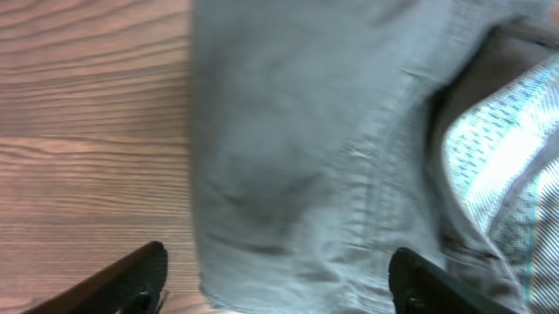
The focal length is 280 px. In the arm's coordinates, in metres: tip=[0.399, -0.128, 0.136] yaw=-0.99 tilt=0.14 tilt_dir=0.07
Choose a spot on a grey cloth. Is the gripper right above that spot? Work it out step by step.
Grey cloth: at (319, 72)
Spot straight below the gripper: (268, 142)
Error right in the image ~ 0.039 m
Error up in the image ~ 0.054 m
Image right, in the arm's axes = (cos(yaw), sin(yaw)) = (cos(-0.99), sin(-0.99)) = (0.549, -0.836)
Image up, in the arm's axes = (-sin(yaw), cos(yaw)) = (0.836, 0.549)
Move = error right * image right + error up * image up = 0.039 * (0.549, -0.836) + 0.054 * (0.836, 0.549) = (0.067, -0.003) m
Goal = tip + move = (0.399, -0.128) + (0.067, -0.003) = (0.466, -0.131) m
Length of the move = sqrt(0.067**2 + (-0.003)**2) = 0.067 m
Lined up (within 0.02 m)? 0.067 >= 0.02, so no
